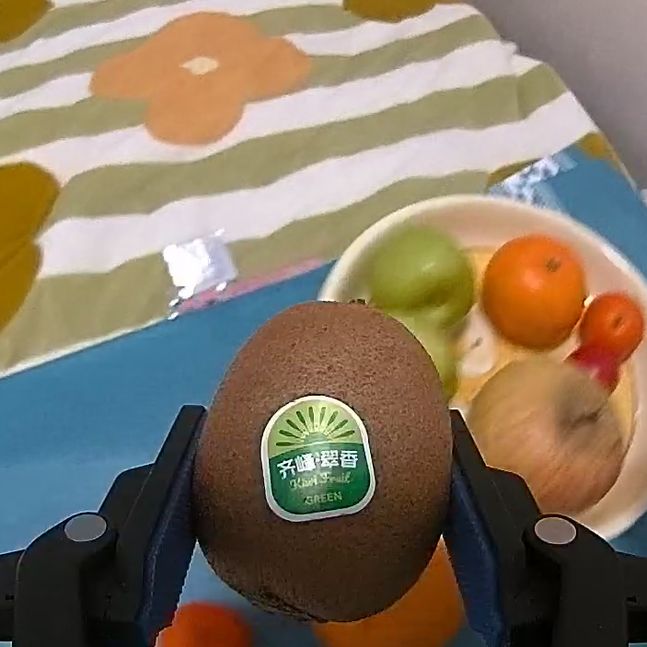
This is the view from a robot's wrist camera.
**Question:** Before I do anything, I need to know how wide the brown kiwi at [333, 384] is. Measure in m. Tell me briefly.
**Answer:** The true width of the brown kiwi at [333, 384] is 0.044 meters.

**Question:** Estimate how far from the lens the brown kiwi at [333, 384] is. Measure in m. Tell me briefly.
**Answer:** The distance from the camera to the brown kiwi at [333, 384] is 0.094 meters.

